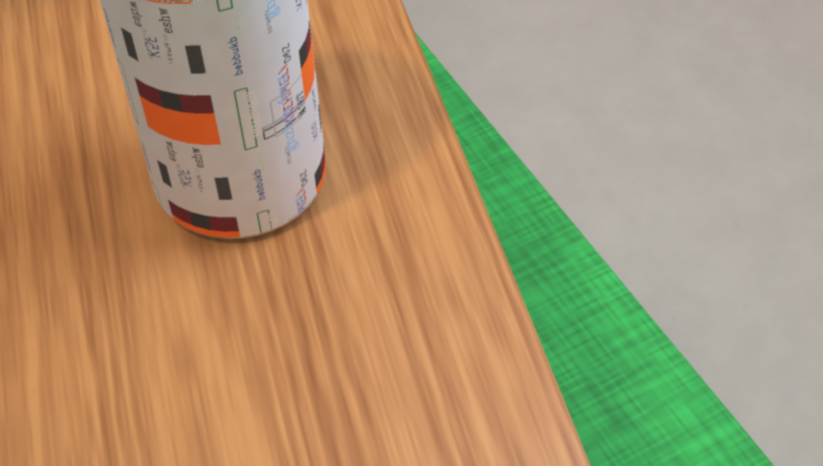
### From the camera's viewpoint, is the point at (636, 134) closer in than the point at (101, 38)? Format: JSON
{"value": false}

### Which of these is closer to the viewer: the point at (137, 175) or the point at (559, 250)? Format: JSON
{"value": "point at (137, 175)"}

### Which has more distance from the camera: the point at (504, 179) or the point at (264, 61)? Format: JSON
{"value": "point at (504, 179)"}

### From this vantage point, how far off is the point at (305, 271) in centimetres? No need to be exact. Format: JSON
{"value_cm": 45}

